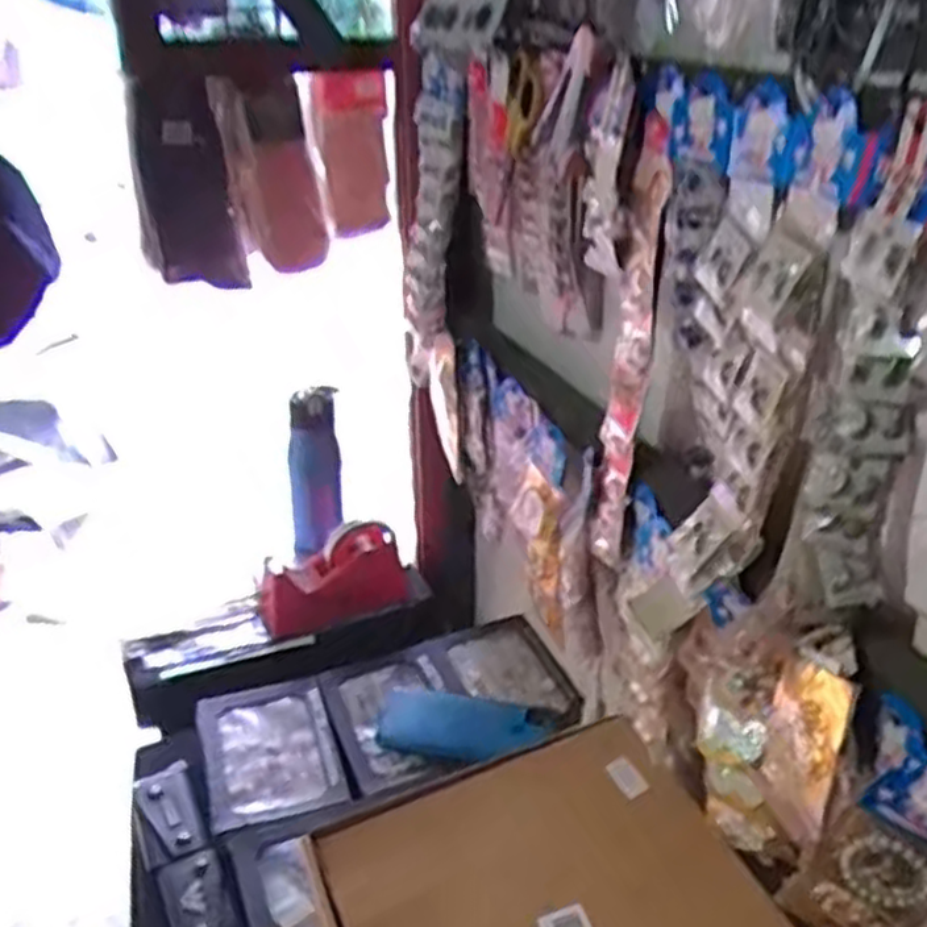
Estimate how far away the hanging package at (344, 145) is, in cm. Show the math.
Opposite edges: (342, 72), (349, 238)
Actual size: about 19.9 cm
Apparent size = sqrt((349 - 342)^2 + (238 - 72)^2) = 166 px
Focal length: about 940 px
Distance = focal length * actual size / apparent size = 940 * 19.9 / 166 = 112.7 cm
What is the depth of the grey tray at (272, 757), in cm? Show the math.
Opposite edges: (205, 770), (334, 738)
Actual size: about 12.4 cm
Apparent size = sqrt((334 - 205)^2 + (770 - 738)^2) = 133 px
Distance = focal length * actual size / apparent size = 940 * 12.4 / 133 = 87.6 cm
